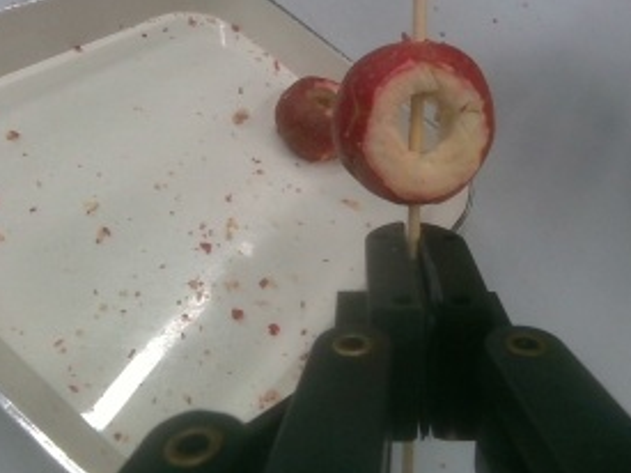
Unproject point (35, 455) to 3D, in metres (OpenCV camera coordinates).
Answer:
(-0.063, 0.050, 0.119)

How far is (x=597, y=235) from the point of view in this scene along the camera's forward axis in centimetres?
20.2

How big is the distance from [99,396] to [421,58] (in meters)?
0.107

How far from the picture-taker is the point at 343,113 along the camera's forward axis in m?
0.083

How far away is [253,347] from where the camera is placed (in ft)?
0.460

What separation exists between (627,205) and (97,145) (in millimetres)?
220

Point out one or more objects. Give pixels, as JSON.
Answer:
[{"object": "cored red fruit slice", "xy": [416, 122]}]

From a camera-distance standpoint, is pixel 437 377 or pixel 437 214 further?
pixel 437 214

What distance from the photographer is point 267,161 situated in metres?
0.175

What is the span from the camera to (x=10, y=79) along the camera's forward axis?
6.58 inches

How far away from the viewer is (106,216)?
15.0 centimetres

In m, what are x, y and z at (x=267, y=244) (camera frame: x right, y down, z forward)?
(-0.015, 0.002, 0.158)

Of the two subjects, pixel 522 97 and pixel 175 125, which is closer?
pixel 175 125

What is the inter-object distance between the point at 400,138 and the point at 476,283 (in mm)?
28

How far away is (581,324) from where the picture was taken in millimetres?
175

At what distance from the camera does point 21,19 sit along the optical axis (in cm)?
16.5

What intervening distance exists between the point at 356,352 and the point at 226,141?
12.2 centimetres

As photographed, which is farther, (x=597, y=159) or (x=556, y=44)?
(x=556, y=44)
